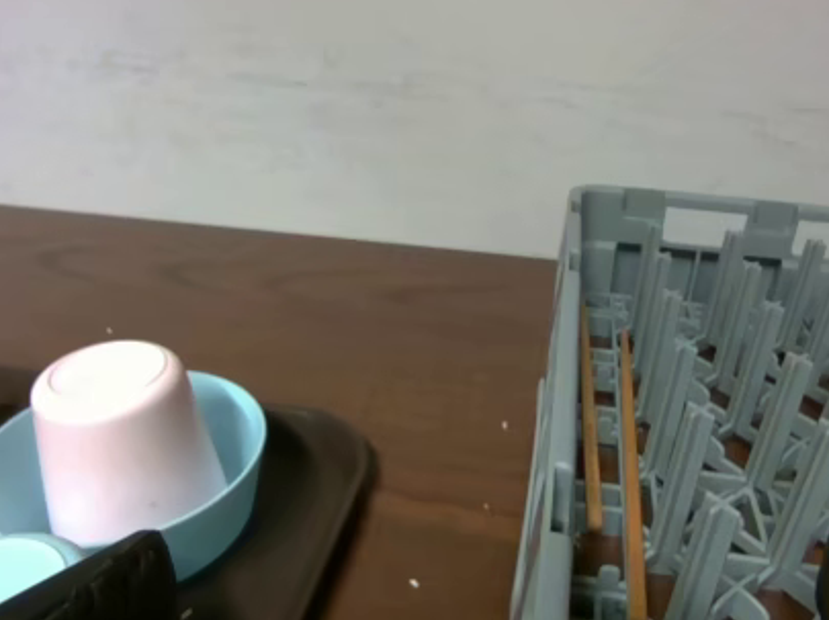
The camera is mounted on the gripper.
<question>The small pale-blue bowl at pixel (3, 477) would end up on which side, right or left, if the picture were turned through 180°?
(A) left (B) right</question>
<answer>B</answer>
<question>Is the white cup at pixel (125, 449) neither right of the centre nor in the exact middle of the photo?
(A) yes (B) no</question>
<answer>A</answer>
